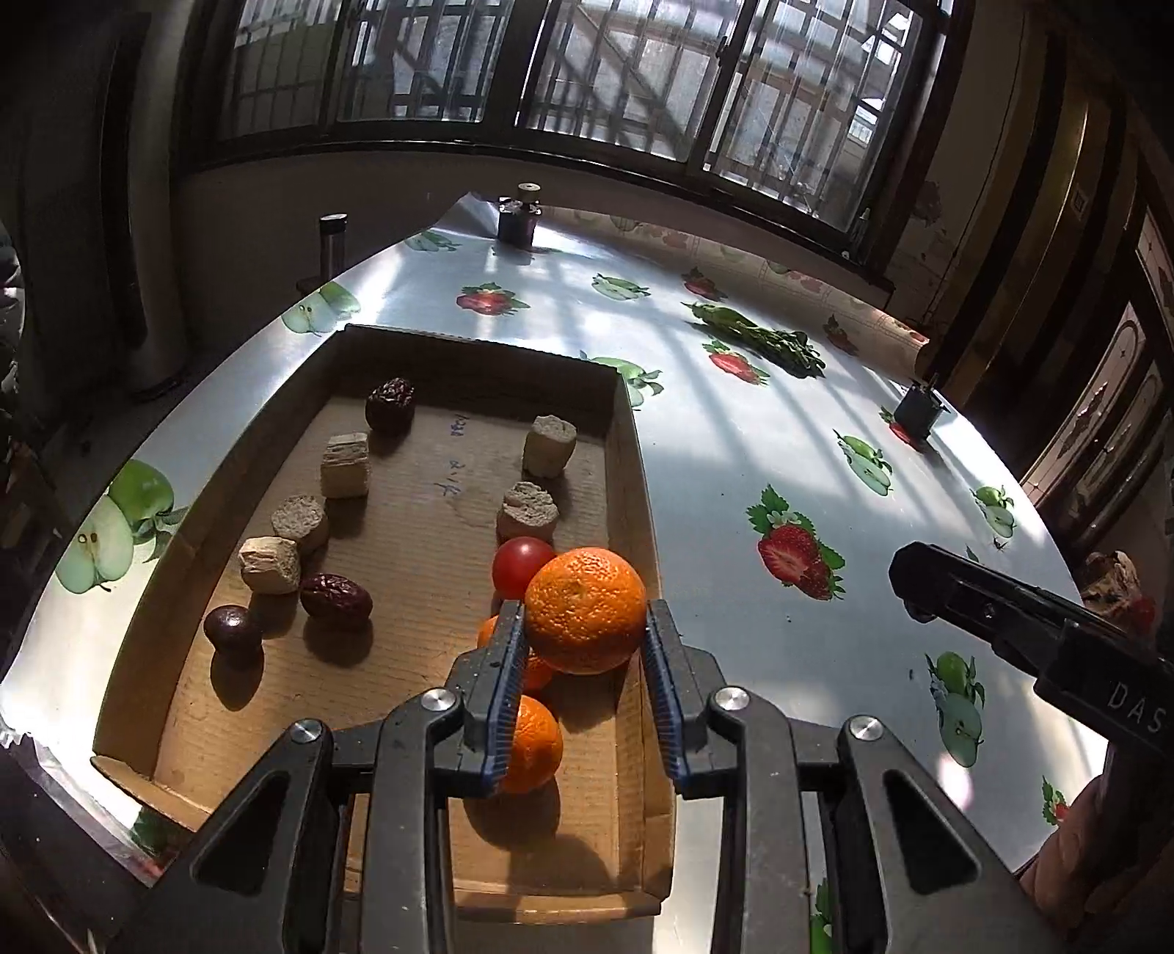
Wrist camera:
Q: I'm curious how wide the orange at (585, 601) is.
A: 3.1 cm
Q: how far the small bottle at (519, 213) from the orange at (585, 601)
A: 62.0 cm
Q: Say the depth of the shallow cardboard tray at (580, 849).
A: 12.7 cm
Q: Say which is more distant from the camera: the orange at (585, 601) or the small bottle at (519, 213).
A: the small bottle
